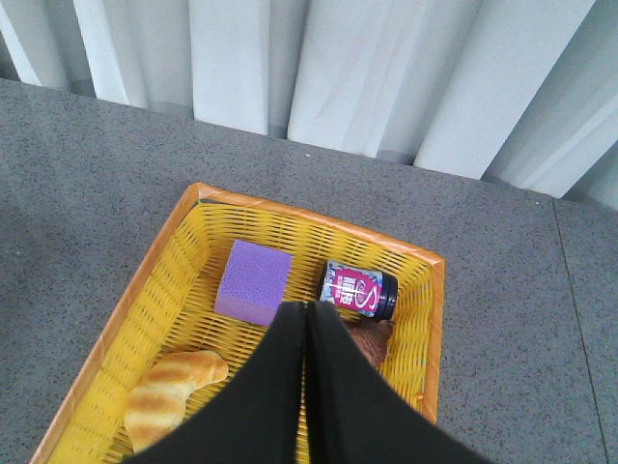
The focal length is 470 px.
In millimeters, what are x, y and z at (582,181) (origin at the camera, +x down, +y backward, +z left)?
(-56, -681, -393)

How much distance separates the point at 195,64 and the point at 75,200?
0.215 m

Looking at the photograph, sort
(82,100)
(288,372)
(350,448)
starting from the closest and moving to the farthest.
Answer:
(350,448) → (288,372) → (82,100)

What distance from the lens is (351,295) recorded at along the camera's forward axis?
0.487 m

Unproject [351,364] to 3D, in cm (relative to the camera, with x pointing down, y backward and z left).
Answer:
(2.4, -8.0, -0.8)

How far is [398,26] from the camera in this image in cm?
50.5

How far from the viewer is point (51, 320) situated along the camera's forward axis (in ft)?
1.528

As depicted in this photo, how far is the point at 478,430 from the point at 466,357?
7.4cm

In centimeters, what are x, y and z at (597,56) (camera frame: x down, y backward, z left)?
(-17.5, -51.0, -31.0)

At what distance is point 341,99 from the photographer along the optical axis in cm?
58.5

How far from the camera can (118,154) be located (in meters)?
0.589

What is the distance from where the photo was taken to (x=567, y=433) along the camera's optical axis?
0.488 m

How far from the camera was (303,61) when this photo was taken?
22.00 inches

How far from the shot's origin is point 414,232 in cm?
60.0

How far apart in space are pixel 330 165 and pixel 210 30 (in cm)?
22.2

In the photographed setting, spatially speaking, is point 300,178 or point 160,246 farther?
point 300,178

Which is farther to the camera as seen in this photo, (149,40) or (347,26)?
(149,40)

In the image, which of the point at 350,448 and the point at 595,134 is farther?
the point at 595,134

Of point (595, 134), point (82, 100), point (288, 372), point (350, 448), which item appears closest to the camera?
point (350, 448)

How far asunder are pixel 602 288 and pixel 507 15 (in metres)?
0.357

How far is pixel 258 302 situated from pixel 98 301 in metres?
0.171

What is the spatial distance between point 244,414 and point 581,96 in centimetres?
60.0

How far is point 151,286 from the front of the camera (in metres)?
0.440
